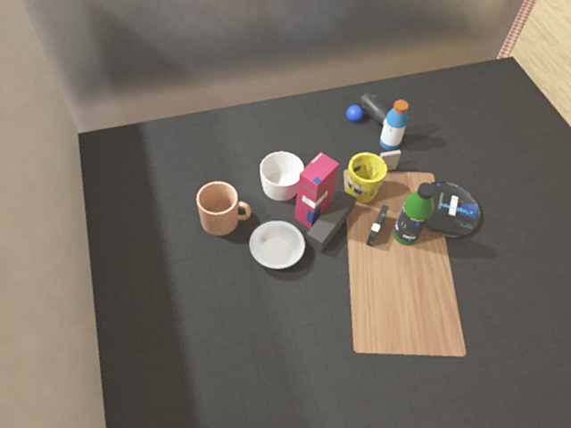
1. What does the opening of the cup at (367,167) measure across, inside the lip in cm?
6.9 centimetres.
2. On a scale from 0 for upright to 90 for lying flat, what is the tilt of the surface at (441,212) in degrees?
90°.
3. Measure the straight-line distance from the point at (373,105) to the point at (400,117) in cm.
11.8 centimetres.
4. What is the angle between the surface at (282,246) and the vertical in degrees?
90°.
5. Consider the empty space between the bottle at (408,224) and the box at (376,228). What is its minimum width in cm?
2.7 centimetres.
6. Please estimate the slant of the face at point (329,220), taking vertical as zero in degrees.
90°.
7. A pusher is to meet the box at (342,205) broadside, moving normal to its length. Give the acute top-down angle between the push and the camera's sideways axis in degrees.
31°.
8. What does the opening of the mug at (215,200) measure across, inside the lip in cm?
7.4 centimetres.
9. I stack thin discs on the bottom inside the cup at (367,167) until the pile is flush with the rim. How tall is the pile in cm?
8.2 centimetres.
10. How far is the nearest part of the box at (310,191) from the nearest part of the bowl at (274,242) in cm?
3.5 centimetres.
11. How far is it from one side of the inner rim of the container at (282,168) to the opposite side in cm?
8.9 centimetres.
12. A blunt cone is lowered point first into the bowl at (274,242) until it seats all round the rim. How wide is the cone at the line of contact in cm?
10.5 centimetres.
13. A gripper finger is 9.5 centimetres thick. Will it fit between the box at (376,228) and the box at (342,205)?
No.
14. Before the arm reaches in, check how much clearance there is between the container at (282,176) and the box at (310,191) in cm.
3.0 centimetres.
